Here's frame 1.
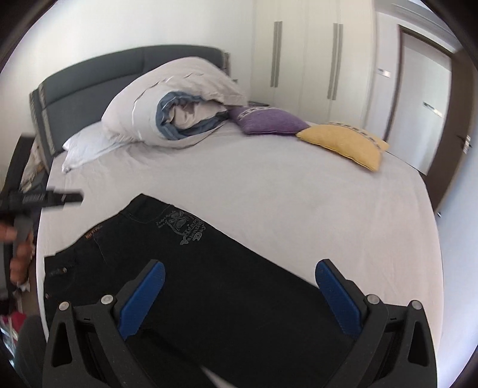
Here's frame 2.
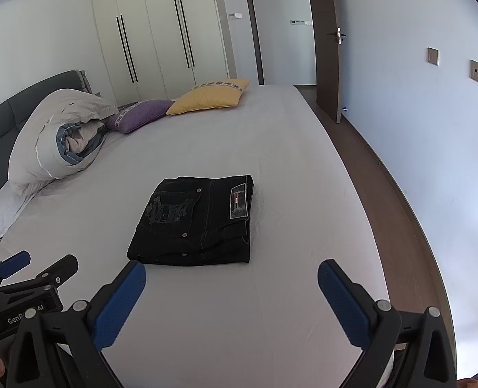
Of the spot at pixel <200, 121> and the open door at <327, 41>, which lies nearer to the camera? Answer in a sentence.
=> Between the spot at pixel <200, 121> and the open door at <327, 41>, the one more in the foreground is the spot at pixel <200, 121>.
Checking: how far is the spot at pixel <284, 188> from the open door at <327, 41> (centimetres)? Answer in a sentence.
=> The direct distance between the spot at pixel <284, 188> and the open door at <327, 41> works out to 255.4 cm.
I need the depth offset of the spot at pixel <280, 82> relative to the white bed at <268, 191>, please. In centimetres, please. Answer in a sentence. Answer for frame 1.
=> Depth-wise, the spot at pixel <280, 82> exceeds the white bed at <268, 191> by 153.3 cm.
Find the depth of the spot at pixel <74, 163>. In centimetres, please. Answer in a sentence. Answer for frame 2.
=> Measured from the camera, the spot at pixel <74, 163> is 72.7 cm away.
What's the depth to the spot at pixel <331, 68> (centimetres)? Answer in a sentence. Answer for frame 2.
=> Seen from the camera, the spot at pixel <331, 68> lies at a depth of 207.0 cm.
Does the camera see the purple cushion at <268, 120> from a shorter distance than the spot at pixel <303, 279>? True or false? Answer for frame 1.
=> False.
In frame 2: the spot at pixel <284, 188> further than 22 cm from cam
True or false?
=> True.
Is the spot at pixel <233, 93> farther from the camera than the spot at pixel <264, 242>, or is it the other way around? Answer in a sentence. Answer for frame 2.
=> Comparing the spot at pixel <264, 242> and the spot at pixel <233, 93>, the more distant object is the spot at pixel <233, 93>.
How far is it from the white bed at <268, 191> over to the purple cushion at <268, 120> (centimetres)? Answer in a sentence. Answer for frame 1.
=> A string stretched from the white bed at <268, 191> to the purple cushion at <268, 120> would measure 52.4 cm.
